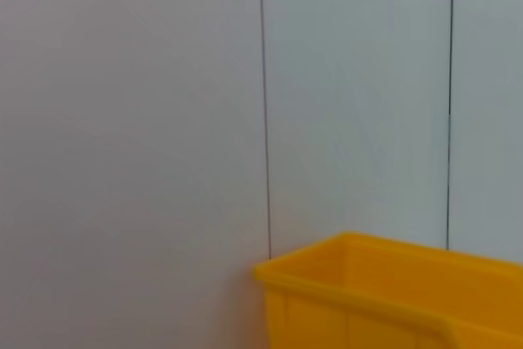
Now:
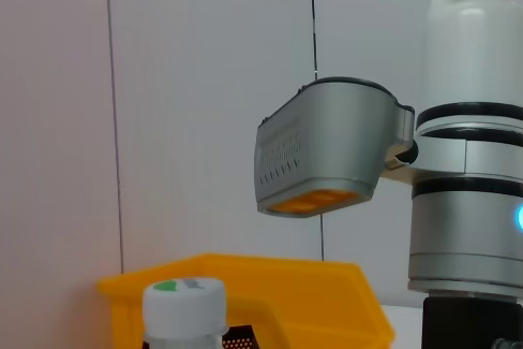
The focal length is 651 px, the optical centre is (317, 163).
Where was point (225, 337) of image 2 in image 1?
out of view
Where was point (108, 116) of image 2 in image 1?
[260, 94]
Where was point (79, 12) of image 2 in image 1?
out of view
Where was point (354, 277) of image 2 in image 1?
[519, 279]
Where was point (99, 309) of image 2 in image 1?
[250, 291]
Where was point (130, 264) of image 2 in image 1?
[277, 244]
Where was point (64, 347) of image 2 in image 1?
[220, 331]
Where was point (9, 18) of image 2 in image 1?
out of view
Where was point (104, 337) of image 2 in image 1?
[254, 318]
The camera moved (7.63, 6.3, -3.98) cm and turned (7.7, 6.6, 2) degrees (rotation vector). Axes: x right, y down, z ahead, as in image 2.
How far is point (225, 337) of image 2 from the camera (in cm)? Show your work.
In image 1: out of view, so can't triangulate
Depth ≈ 44.2 cm
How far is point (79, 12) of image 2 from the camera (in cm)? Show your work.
In image 1: out of view, so can't triangulate
Depth ≈ 58.5 cm
